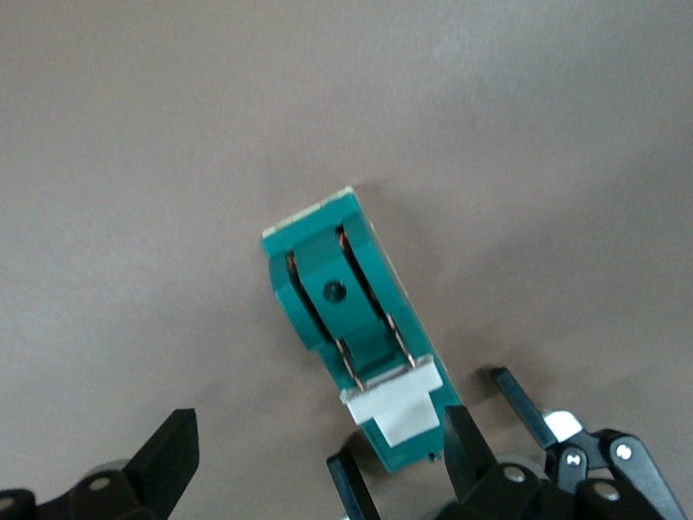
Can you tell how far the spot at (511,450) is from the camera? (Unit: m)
0.218 meters
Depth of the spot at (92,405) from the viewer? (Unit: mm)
214 millimeters
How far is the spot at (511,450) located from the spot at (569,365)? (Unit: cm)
5.4 centimeters
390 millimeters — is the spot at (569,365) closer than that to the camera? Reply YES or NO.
YES
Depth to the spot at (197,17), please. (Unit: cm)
17.9 centimeters
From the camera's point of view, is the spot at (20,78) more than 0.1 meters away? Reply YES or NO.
YES
